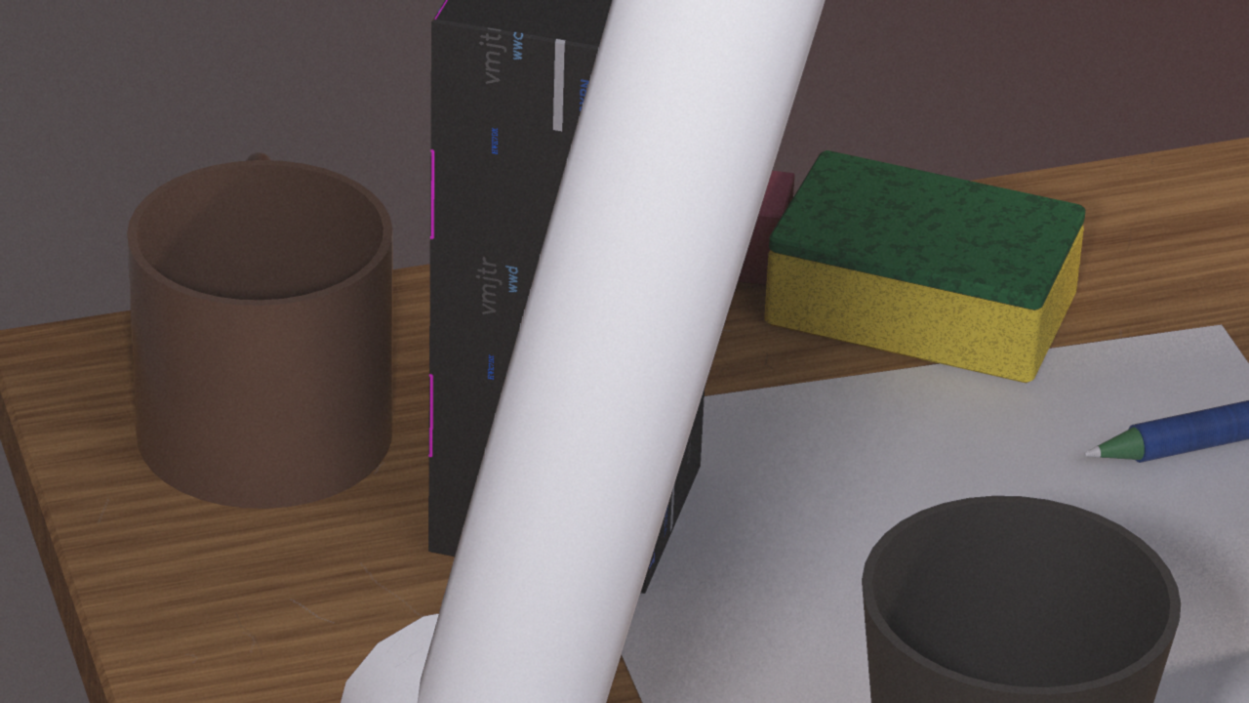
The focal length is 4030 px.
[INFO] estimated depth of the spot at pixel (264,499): 130 centimetres
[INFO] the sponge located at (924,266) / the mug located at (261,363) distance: 24 centimetres
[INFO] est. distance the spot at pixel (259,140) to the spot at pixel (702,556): 201 centimetres
